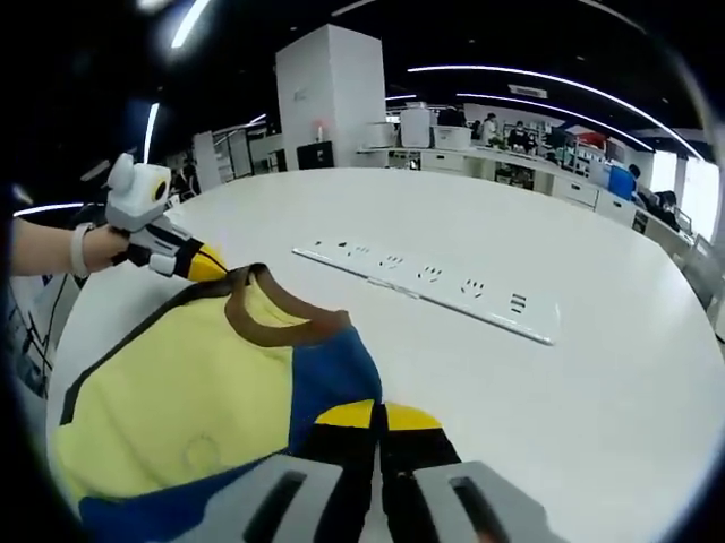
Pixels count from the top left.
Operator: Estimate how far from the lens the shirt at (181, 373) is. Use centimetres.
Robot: 12.3 centimetres.
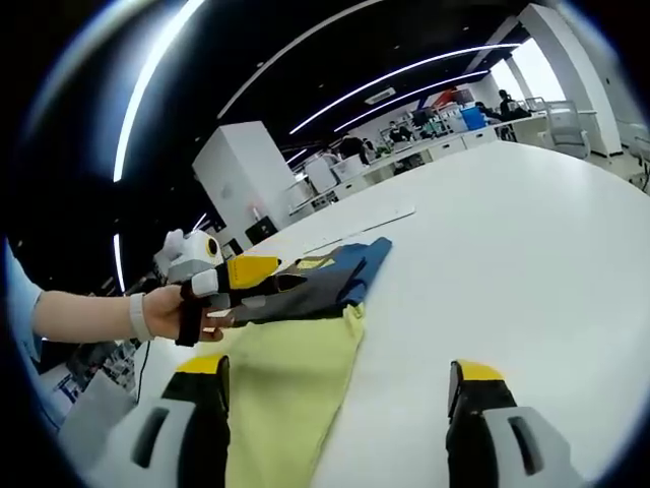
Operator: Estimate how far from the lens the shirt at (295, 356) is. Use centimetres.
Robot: 20.3 centimetres.
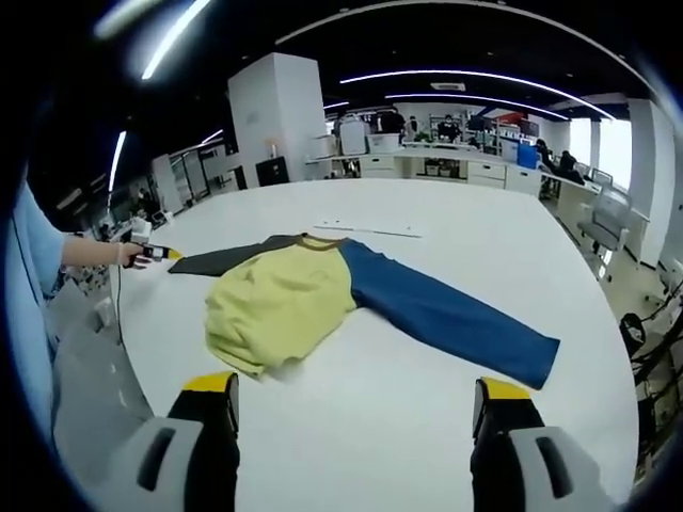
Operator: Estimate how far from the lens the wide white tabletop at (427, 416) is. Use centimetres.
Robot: 18.1 centimetres.
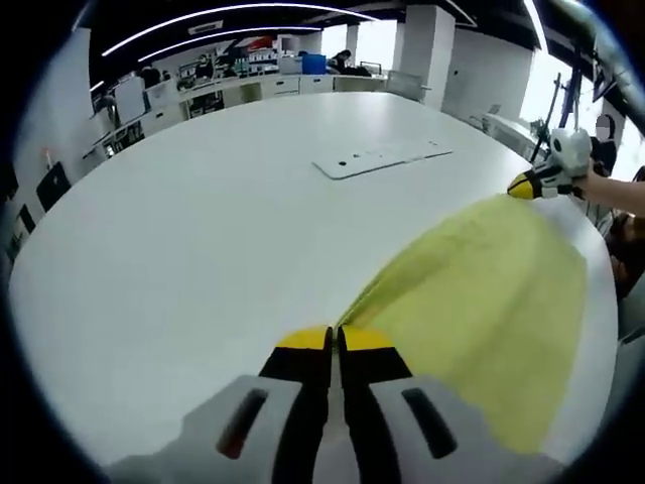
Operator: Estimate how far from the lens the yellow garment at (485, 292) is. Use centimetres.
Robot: 13.1 centimetres.
